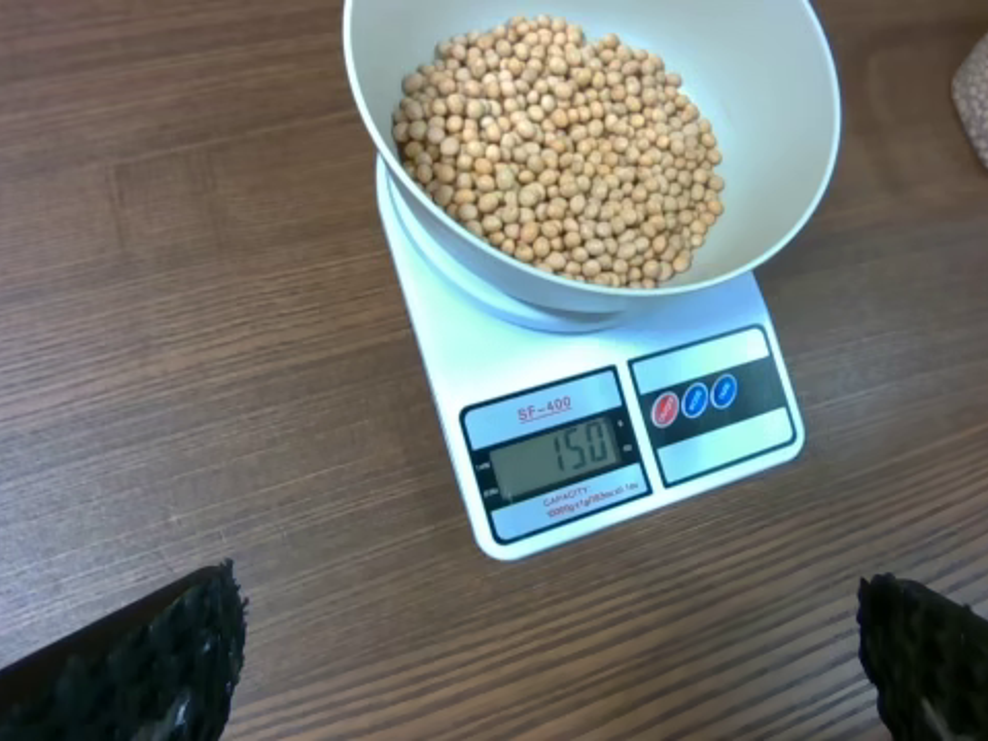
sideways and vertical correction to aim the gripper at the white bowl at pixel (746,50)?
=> Right: 7.1 cm, up: 7.1 cm.
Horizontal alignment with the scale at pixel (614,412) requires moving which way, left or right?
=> Right.
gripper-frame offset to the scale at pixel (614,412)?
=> Right: 1.9 cm, down: 6.4 cm, forward: 16.9 cm.
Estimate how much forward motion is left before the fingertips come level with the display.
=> 15.3 cm.
